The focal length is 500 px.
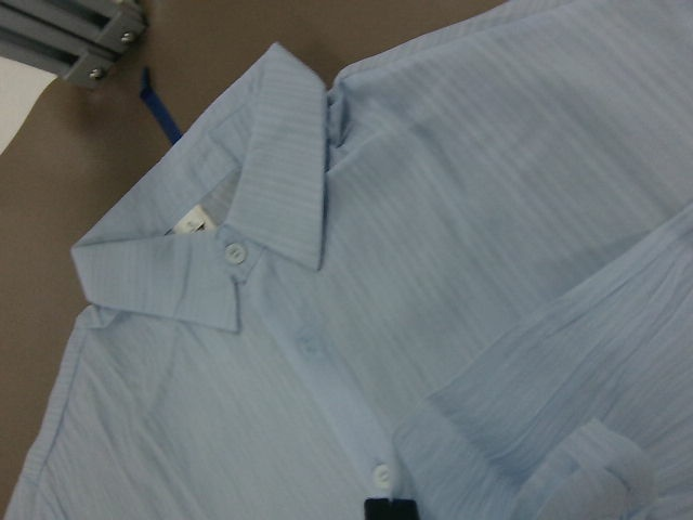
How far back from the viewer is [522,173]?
9.29 inches

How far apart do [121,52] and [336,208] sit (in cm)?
18.2

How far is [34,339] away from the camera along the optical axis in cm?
36.8

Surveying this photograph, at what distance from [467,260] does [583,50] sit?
0.108 metres

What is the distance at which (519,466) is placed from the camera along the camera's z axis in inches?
8.28

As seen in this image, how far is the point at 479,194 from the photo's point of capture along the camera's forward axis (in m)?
0.244

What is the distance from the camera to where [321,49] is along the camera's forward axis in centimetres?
27.5

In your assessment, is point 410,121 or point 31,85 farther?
point 31,85

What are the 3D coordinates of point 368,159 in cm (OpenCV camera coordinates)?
(1.1, -5.2, 26.6)

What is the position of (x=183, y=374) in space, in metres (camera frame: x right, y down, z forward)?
(-0.104, 0.073, 0.316)

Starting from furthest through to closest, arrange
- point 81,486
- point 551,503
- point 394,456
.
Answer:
point 81,486, point 394,456, point 551,503

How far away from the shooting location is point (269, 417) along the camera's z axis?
293 millimetres

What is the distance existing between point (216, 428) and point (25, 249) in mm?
202

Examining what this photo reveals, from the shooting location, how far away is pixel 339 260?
0.274 m

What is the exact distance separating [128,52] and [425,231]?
229 mm

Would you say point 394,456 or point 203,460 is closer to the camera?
point 394,456

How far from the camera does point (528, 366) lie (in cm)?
22.5

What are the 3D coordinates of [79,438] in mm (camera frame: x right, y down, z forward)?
(-189, 127, 353)

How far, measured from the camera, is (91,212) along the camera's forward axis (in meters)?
0.343

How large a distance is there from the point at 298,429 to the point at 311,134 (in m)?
0.166

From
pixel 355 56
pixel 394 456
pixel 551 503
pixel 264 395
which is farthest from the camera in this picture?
pixel 264 395

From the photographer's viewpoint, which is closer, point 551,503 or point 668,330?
point 551,503
